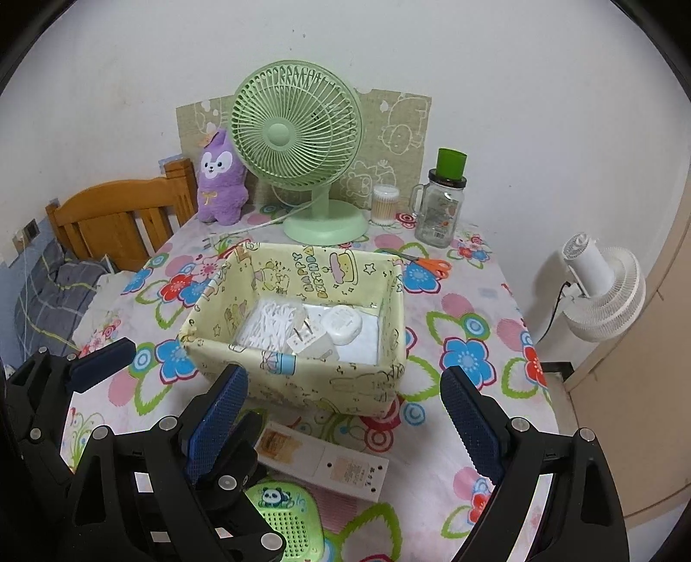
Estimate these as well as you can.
Do you think the long white power strip located at (x=324, y=463) or the green lid located at (x=451, y=165) is closer to the camera? -> The long white power strip
How far are the white plug adapter located at (x=309, y=346) and the cotton-swab tub located at (x=385, y=205) from each other? -> 0.372 metres
depth of the yellow cartoon-print fabric basket located at (x=302, y=381) -> 0.205 metres
I need the depth offset of the cotton-swab tub located at (x=385, y=205) relative to pixel (x=377, y=428), please. -> 0.272 metres
How far back from the lens is the white plug adapter located at (x=309, y=346)? -> 0.258 metres
Please report the distance between the lens and the purple plush located at (x=220, y=182). -> 0.486 metres
